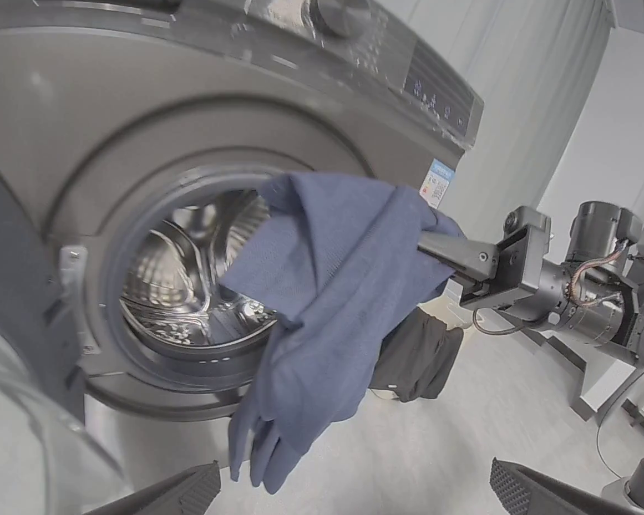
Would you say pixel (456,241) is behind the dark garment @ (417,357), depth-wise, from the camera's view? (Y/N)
N

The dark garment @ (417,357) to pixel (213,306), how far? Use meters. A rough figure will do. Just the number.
0.56

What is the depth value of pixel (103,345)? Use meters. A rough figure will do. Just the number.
0.28

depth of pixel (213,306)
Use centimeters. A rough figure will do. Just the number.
68

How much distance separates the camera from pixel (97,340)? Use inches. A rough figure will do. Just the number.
11

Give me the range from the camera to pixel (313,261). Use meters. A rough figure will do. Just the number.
0.19

